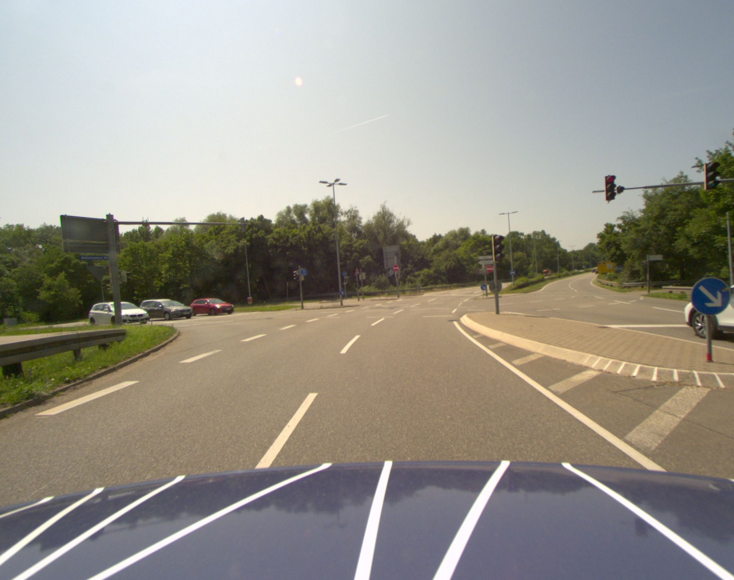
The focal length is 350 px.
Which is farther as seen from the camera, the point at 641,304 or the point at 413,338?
the point at 641,304

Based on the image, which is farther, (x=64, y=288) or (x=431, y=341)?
(x=64, y=288)

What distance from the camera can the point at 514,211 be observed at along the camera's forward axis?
142 ft

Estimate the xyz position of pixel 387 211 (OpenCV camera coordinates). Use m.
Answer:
(4.68, -16.83, 73.71)

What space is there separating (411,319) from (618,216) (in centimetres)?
3296

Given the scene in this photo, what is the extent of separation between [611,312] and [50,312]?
90.3 metres

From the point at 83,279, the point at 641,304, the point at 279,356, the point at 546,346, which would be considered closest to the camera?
the point at 546,346

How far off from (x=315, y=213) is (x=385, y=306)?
50425mm

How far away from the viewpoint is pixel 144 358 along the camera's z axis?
27.7ft

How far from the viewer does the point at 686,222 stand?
30.7 meters

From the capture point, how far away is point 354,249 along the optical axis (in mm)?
59939

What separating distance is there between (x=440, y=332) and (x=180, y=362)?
7486 mm

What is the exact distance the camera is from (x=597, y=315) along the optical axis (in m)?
13.9

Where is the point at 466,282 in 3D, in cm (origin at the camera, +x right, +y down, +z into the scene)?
(2090, -145, 7097)

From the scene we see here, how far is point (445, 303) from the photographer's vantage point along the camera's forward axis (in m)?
27.0

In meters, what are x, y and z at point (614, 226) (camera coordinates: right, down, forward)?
(36.51, -9.35, 48.49)

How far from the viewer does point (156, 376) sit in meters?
7.10

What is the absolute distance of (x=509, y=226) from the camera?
1719 inches

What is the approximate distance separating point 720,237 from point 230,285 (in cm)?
5763

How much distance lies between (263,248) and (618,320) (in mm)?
45172

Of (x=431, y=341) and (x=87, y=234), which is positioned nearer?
(x=431, y=341)

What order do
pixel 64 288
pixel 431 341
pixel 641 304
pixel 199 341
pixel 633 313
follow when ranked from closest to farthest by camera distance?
pixel 431 341, pixel 199 341, pixel 633 313, pixel 641 304, pixel 64 288

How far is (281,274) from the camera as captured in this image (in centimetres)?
5019
